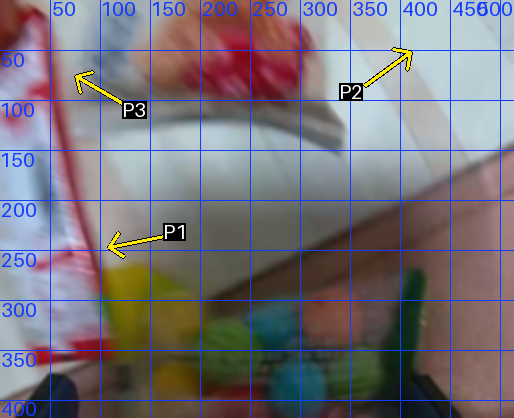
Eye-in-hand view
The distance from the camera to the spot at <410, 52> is 4.1 inches.
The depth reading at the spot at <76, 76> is 5.2 inches.
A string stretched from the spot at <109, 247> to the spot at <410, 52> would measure 4.3 inches.
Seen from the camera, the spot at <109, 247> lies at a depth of 5.0 inches.
